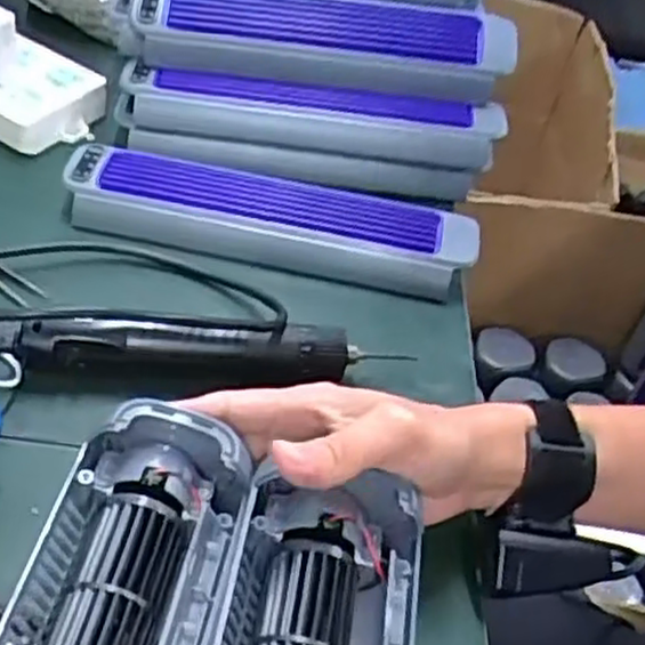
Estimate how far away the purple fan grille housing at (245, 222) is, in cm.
61.9
